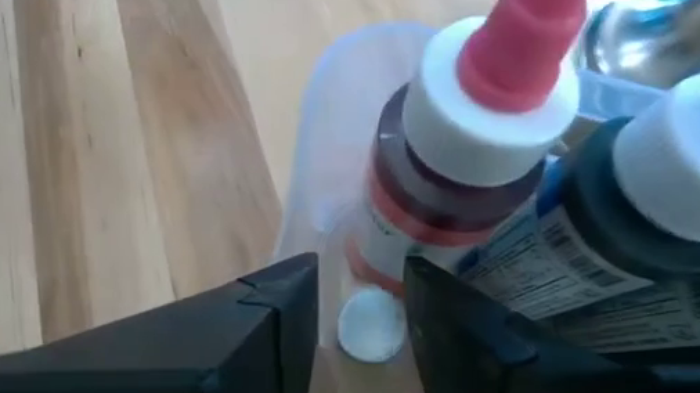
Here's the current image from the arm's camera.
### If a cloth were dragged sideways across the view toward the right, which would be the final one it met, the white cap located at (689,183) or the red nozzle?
the white cap

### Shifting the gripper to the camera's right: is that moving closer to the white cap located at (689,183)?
yes

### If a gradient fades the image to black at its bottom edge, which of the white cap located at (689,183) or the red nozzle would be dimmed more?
the white cap

